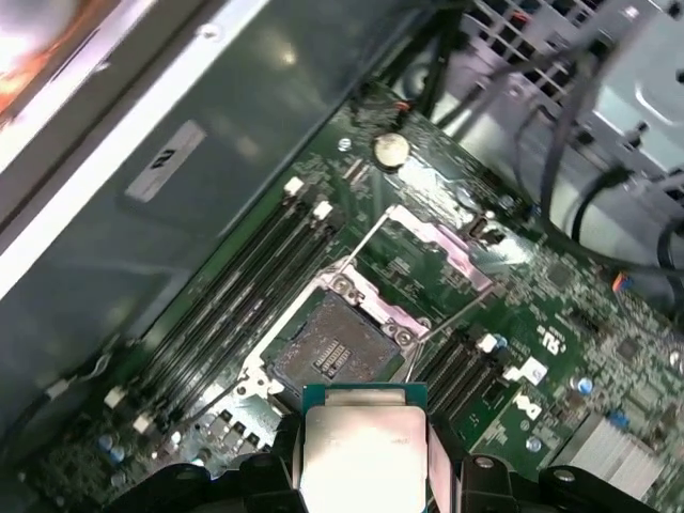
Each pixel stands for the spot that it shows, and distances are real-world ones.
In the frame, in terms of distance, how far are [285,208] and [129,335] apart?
0.111 metres

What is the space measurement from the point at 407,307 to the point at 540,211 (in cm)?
8.9

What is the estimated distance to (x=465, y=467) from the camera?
10.8 cm

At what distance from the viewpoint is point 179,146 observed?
0.134 metres

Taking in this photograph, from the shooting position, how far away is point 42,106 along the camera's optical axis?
0.265m

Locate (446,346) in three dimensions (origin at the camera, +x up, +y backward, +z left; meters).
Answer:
(-0.048, -0.240, -0.060)

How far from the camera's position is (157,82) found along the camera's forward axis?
0.313ft

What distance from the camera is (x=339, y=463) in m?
0.148

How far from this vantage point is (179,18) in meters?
0.095

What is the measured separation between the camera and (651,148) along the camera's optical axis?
16.9cm

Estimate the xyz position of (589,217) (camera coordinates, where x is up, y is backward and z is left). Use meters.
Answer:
(0.028, -0.263, -0.156)

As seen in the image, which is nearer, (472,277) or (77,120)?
(77,120)

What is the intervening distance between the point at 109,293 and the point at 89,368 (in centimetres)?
6.8

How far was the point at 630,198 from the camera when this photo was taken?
0.870 feet

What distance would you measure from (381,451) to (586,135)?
9.12 inches

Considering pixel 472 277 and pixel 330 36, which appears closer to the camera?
pixel 330 36

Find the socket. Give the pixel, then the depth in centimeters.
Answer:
(329, 358), 24.1 centimeters

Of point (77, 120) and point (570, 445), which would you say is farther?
point (570, 445)
